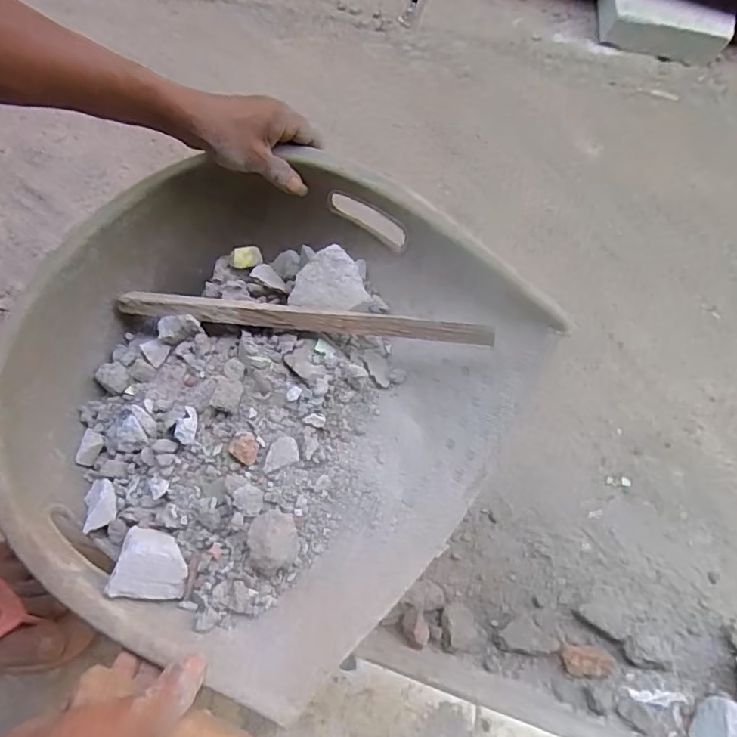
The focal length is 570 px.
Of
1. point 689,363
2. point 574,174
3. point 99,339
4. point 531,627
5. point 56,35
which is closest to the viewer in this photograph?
point 56,35

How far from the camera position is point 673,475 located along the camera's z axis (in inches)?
31.78

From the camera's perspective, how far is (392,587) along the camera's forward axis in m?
0.411

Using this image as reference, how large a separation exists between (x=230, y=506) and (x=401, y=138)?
0.840 m

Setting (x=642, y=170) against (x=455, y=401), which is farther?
(x=642, y=170)

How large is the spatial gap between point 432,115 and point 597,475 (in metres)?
0.683

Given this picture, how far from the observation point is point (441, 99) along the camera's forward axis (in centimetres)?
105.1

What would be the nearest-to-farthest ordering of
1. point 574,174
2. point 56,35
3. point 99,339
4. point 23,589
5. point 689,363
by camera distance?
point 56,35
point 23,589
point 99,339
point 689,363
point 574,174

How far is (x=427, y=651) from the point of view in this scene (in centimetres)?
66.4

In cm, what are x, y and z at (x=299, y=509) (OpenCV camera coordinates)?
(-5.4, 10.7, 43.7)

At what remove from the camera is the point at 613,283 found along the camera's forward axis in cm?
95.4

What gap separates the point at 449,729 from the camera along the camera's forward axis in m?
0.488

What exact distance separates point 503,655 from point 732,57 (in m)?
1.481

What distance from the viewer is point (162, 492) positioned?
44.5 cm

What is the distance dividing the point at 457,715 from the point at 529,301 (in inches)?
13.48

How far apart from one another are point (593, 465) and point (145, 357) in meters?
0.592

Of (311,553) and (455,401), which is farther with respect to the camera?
(455,401)

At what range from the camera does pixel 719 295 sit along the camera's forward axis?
955 mm

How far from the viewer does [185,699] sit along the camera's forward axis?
1.076 ft

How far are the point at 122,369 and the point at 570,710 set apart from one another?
23.24 inches

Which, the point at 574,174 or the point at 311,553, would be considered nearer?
the point at 311,553

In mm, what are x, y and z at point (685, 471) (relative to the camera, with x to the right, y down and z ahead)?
(414, 133, 812)

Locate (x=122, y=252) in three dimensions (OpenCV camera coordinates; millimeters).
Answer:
(-245, -116, 537)
